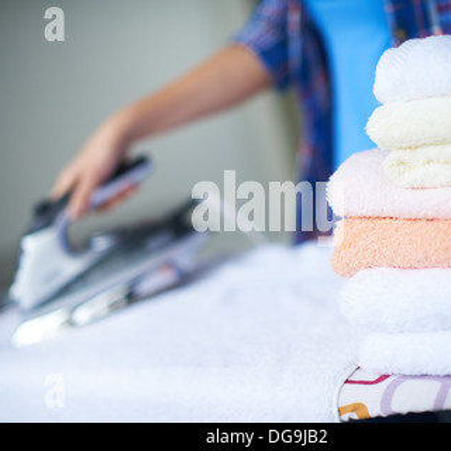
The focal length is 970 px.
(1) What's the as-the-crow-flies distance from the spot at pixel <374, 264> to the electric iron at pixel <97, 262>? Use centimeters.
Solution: 47.3cm
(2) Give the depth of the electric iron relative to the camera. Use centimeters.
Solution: 119.4cm
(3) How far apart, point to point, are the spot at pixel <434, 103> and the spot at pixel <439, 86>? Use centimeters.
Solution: 1.4cm
